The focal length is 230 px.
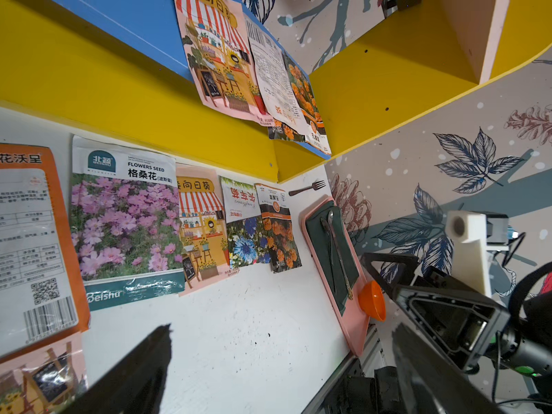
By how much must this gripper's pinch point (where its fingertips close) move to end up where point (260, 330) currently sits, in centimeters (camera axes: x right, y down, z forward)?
(-2.7, 14.1, 29.0)

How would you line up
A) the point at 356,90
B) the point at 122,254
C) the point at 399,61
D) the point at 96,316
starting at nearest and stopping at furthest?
the point at 96,316, the point at 122,254, the point at 399,61, the point at 356,90

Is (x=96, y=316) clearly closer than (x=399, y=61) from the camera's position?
Yes

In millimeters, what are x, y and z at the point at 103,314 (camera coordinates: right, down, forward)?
(-167, 97, 232)

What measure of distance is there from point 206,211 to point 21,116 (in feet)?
0.69

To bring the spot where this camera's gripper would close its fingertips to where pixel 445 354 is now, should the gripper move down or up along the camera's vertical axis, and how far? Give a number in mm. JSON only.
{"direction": "down", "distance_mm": 77}

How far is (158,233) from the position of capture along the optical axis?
0.945 ft

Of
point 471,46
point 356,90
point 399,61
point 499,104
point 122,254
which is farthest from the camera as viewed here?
point 499,104

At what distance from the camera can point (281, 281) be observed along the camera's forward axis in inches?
18.24

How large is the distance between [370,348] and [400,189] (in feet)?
1.59

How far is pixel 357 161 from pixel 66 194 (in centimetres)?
83.1

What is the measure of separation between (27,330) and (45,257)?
5.4 cm

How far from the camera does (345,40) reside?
26.17 inches

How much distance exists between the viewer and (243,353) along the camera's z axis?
34.7 cm

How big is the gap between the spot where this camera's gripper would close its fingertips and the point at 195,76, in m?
0.22

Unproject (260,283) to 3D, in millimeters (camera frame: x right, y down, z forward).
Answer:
(-26, 127, 419)

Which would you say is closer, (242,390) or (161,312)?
(161,312)

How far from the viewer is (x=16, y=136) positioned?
0.22 metres

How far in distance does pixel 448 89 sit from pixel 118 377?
1.628 feet

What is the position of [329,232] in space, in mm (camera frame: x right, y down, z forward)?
(163, 70, 695)

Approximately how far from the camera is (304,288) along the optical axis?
0.52 m

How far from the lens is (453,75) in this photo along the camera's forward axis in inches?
14.30

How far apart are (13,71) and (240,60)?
0.726 ft

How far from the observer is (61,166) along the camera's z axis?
24.0 cm

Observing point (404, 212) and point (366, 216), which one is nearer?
point (404, 212)

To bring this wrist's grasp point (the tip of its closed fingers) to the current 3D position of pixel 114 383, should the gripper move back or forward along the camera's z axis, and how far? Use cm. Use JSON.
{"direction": "back", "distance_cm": 2.8}

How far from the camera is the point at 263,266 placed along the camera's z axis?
0.43 meters
